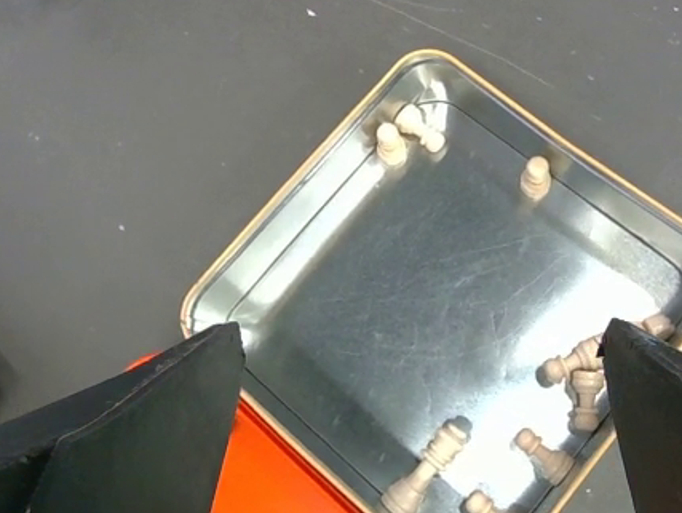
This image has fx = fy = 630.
Tell me the distance from the viewpoint to the surface at (7, 353). Give it in cm. A rough figure will do.
Answer:
36
Of the surface at (647, 400) and the surface at (618, 77), which has the smaller depth?
Answer:
surface at (647, 400)
What distance is there between the surface at (7, 353) and the surface at (647, 400) (cm)? A rough figure will do.
Answer:
35
Could you estimate how far the surface at (545, 107) is from the camera (cm)? A rough figure will do.
Answer:
34
The surface at (285, 322) and the surface at (618, 77): distance (cm)? A rough figure will do.
Answer:
23
Could you estimate how far the surface at (122, 149) is from the camera (cm)? A rough figure will do.
Answer:
38
